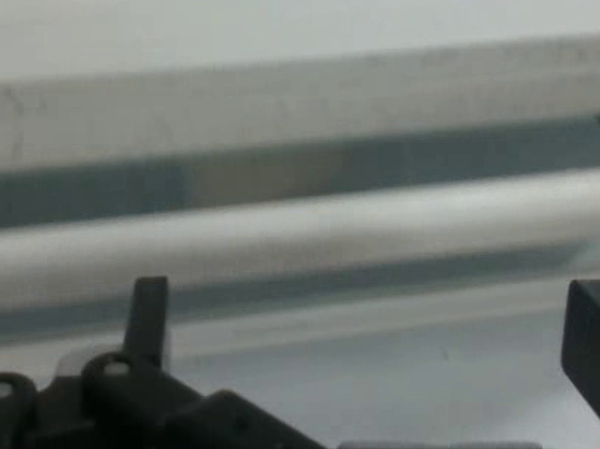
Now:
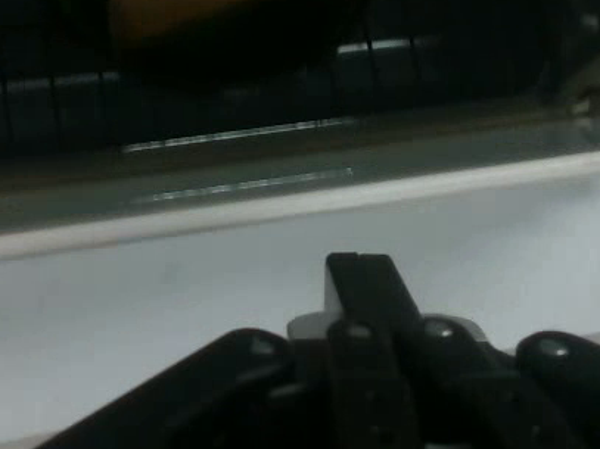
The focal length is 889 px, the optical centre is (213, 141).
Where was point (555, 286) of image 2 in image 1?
[590, 444]
